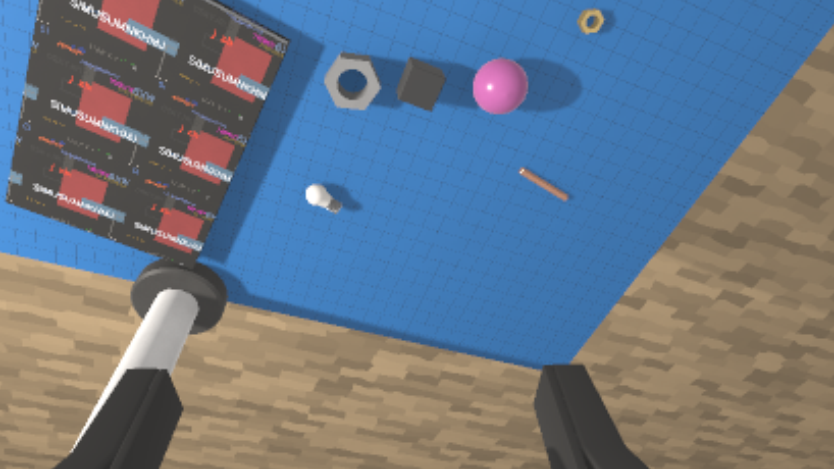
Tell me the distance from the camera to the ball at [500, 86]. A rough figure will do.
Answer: Approximately 36 centimetres
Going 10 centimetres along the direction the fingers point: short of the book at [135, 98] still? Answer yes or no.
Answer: Yes
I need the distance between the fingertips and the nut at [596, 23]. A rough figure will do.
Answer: Approximately 36 centimetres
